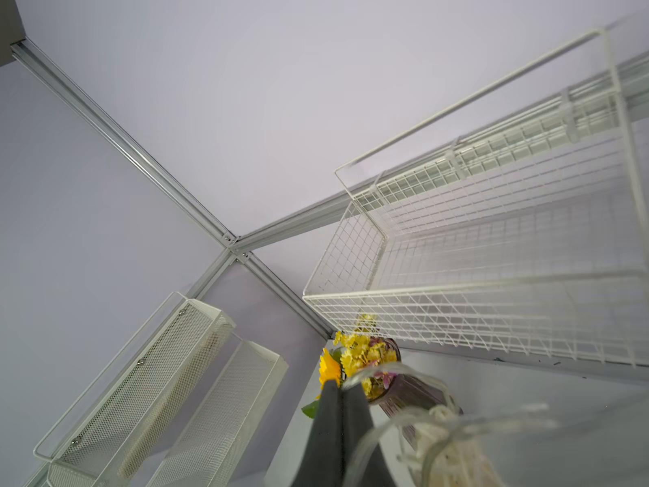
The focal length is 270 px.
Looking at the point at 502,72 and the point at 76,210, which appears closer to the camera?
the point at 502,72

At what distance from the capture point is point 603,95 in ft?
0.583

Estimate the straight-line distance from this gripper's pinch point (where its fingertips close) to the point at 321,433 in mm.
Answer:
26

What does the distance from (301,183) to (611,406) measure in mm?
527

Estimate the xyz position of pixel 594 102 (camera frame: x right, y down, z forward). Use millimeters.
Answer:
(193, -94, 182)

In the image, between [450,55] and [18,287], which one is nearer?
[450,55]

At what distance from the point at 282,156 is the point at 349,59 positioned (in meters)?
0.182

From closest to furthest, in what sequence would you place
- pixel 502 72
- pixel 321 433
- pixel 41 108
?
1. pixel 321 433
2. pixel 502 72
3. pixel 41 108

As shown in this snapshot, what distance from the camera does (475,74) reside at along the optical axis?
8.83 inches

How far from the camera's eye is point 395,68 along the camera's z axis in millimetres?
252

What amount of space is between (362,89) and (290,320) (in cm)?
67.7

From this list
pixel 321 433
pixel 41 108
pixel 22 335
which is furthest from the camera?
pixel 41 108

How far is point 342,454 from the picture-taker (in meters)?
0.067

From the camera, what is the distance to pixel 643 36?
165 mm

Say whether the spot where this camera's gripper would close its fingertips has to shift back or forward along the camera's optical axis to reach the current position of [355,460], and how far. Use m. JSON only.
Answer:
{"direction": "back", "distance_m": 0.032}

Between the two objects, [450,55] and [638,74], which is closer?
[638,74]

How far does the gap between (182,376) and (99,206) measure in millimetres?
378

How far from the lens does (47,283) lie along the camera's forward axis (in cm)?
54.2

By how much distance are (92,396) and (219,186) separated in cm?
44.6

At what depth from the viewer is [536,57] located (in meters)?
0.198

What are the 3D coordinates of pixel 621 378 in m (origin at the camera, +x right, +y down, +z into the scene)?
(0.420, 0.178, 0.364)

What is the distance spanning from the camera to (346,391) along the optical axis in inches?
3.46

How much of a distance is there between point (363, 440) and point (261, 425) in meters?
0.804

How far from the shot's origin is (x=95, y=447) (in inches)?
21.02

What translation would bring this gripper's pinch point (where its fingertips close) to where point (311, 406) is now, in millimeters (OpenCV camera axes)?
(-22, 155, 278)

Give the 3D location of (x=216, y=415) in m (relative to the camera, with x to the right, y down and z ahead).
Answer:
(-0.244, 0.365, 0.644)

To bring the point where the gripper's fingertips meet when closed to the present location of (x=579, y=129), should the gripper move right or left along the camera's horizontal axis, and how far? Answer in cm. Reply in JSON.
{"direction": "right", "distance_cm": 19.2}
